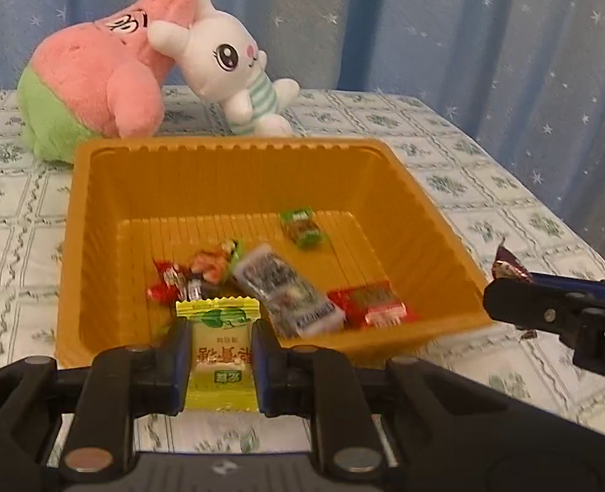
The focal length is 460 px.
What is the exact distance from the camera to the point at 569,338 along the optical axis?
151 millimetres

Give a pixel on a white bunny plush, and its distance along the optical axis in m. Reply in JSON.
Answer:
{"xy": [237, 74], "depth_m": 0.450}

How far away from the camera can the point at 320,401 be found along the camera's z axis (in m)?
0.083

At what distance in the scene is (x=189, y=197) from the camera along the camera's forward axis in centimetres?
37.7

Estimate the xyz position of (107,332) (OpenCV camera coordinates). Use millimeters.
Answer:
(-117, 54, 258)

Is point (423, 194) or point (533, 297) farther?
point (423, 194)

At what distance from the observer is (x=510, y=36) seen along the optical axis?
0.764 metres

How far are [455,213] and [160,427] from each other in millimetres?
374

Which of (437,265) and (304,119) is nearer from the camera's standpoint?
(437,265)

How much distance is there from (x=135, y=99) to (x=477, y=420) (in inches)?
14.73

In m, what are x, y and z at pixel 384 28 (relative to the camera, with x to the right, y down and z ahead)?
(0.158, -0.379, 0.745)

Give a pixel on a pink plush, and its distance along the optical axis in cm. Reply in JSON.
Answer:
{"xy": [101, 74], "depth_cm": 36.7}

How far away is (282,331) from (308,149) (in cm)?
16.8

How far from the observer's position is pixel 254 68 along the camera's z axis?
1.566 feet

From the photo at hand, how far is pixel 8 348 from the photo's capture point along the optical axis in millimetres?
253

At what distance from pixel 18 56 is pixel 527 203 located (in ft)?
2.866

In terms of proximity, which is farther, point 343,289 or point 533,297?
point 343,289

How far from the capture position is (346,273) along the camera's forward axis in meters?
0.378

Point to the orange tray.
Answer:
(95, 258)

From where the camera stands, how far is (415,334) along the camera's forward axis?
0.261 meters

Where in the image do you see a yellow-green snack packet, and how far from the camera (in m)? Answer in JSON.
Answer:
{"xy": [220, 357], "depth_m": 0.138}
